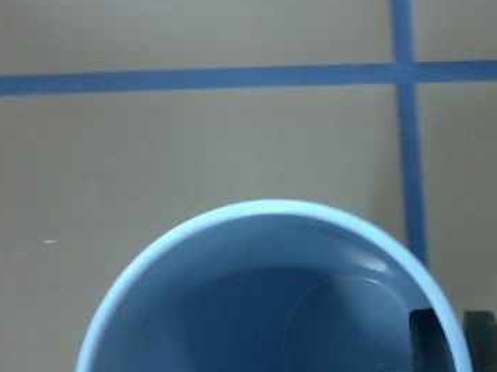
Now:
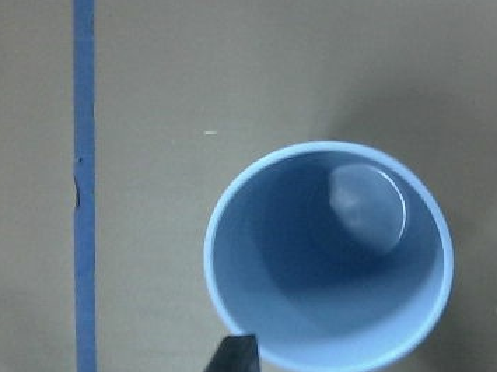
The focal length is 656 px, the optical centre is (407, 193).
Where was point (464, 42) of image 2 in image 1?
[272, 134]
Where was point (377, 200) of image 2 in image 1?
hidden
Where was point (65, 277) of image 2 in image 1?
out of view
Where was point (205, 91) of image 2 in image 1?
[40, 203]
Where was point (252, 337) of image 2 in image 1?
on the gripper
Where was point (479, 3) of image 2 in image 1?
[282, 98]
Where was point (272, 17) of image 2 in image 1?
[95, 130]
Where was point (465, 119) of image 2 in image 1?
hidden
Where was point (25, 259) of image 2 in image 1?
out of view
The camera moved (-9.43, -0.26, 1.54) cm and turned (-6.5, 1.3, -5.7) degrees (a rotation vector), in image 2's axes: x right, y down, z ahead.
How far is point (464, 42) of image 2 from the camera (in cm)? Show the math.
Match in image 1: (272, 134)
Lens distortion: small
With the camera's turn undone = (272, 134) rotated by (6.5, -1.3, 5.7) degrees = (264, 43)
Parallax in x = 264 - 464 = -200 px
Pixels from centre = 264 - 407 = -143 px
Depth = (focal length * move right - pixels from centre * move ahead) / parallax = (656 * (-9.43) - (-143) * 1.54) / (-200) = (-6186.08 - (-220.22)) / (-200) = -5965.86 / (-200) = 29.8 cm
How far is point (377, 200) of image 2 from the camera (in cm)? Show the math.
Match in image 1: hidden, so can't triangulate
Estimated depth ≈ 30.9 cm
